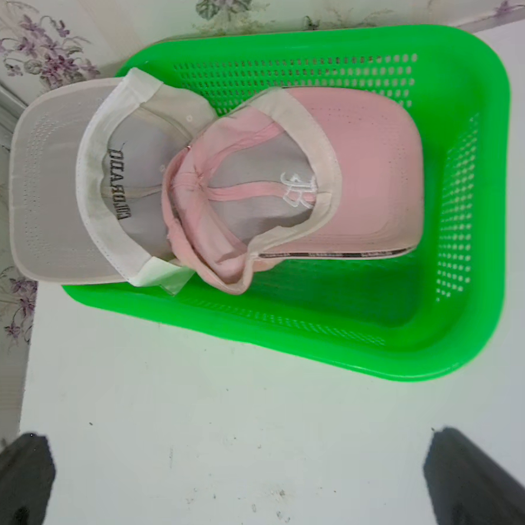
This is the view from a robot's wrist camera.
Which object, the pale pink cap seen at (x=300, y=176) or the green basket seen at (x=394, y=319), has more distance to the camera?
The pale pink cap.
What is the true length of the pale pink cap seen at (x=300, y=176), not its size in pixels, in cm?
25.0cm.
